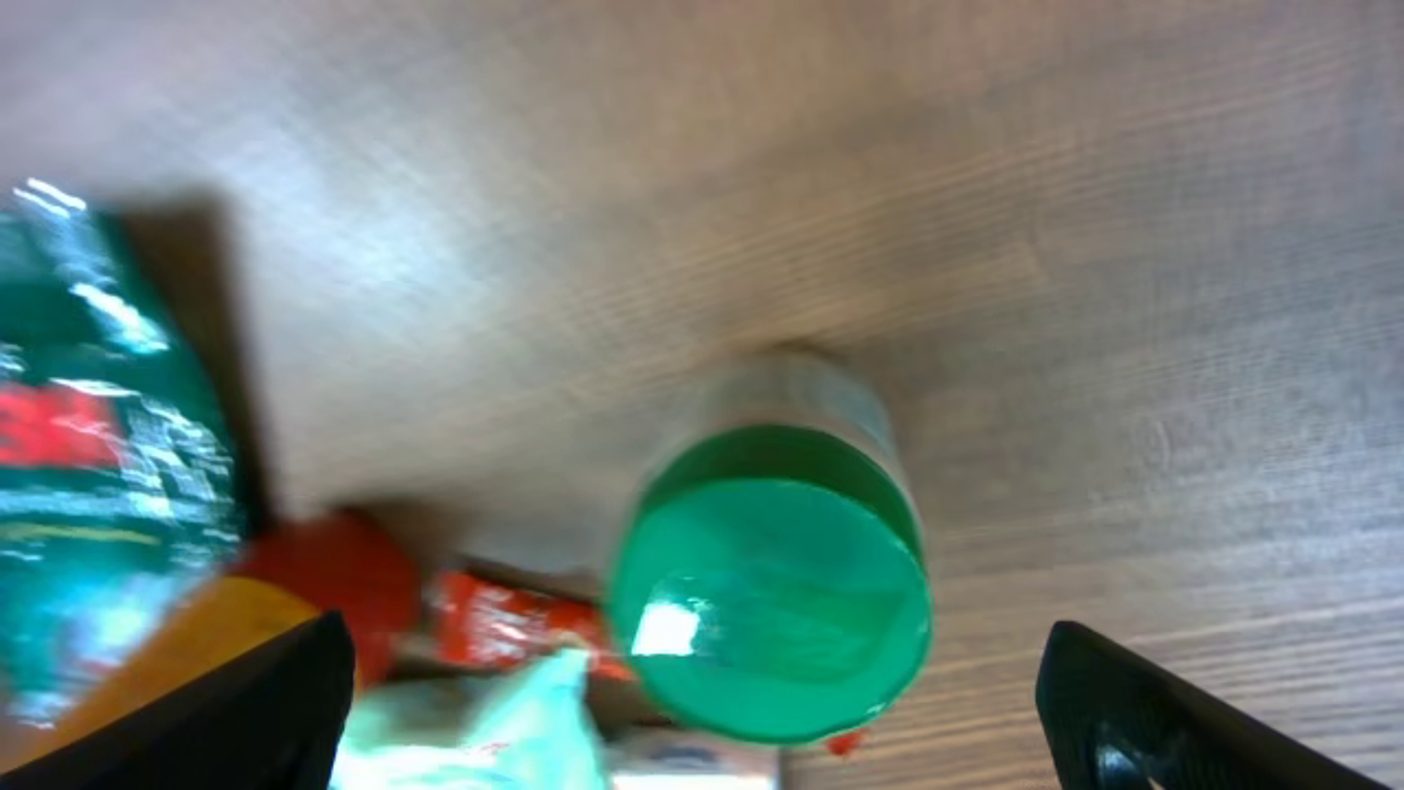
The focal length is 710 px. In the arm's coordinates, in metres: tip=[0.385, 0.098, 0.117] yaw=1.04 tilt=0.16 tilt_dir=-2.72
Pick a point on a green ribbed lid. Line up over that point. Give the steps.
Green ribbed lid: at (768, 604)
Spot straight below the gripper: (726, 500)
Gap right in the picture ≈ 0.009 m
Gap up in the picture ≈ -0.021 m
Picture right, in the arm's axes = (cos(yaw), sin(yaw)) = (cos(1.04), sin(1.04)) = (0.506, 0.862)
Picture up, in the arm's axes = (-sin(yaw), cos(yaw)) = (-0.862, 0.506)
Move = gap right × picture right + gap up × picture up = 0.009 × (0.506, 0.862) + (-0.021) × (-0.862, 0.506) = (0.023, -0.003) m
New position = tip + move = (0.385, 0.098) + (0.023, -0.003) = (0.408, 0.095) m
Length of the move = √(0.023² + (-0.003)²) = 0.023 m
Lined up before the move (within 0.02 m)? 0.023 ≥ 0.02, so no
